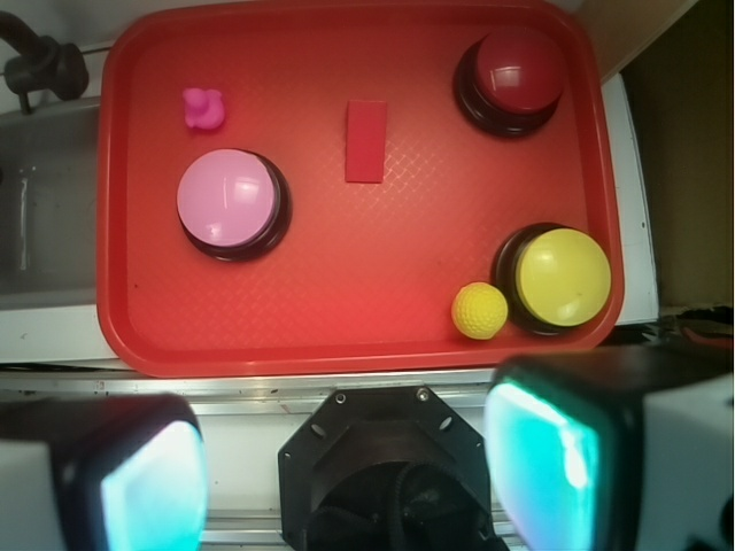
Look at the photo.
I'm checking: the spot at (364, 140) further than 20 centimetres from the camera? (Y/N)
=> Y
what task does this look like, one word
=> sorting
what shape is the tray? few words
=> rectangle with rounded corners
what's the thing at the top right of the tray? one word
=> button
